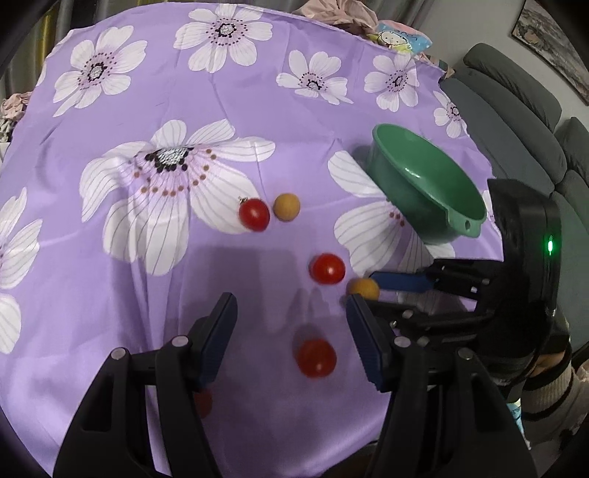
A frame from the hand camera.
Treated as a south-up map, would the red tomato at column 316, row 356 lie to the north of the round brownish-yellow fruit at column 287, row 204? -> Yes.
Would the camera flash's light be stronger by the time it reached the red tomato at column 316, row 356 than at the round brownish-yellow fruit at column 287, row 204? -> Yes.
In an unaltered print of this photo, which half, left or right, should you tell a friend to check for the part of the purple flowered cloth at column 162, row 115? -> Left.
